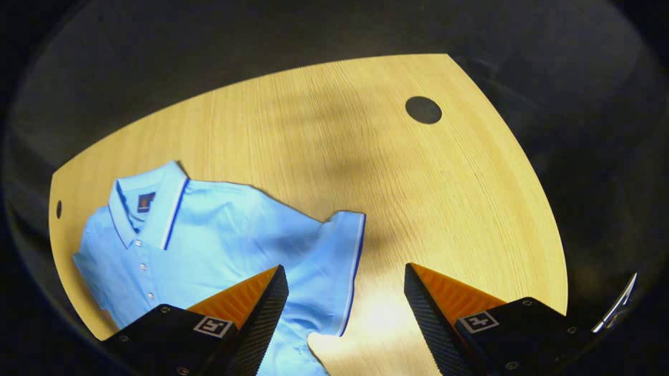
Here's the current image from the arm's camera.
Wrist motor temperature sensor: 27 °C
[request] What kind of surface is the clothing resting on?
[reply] A light wood-grain tabletop
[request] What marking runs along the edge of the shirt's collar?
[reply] The collar is edged with dark blue and white striping.
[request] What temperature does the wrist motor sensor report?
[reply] 27 °C
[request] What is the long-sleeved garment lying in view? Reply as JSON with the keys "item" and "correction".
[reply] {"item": "polo shirt", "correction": "The garment has short sleeves, not long ones."}
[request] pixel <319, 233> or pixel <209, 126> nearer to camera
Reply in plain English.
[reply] Pixel <319, 233>, it seems.
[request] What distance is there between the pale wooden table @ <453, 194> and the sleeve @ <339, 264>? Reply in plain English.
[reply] Approximately 15.3 centimetres.
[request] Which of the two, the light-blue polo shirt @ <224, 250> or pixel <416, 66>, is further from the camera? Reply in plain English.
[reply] That's pixel <416, 66>.
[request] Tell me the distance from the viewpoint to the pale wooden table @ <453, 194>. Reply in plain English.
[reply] Its depth is about 23.8 centimetres.
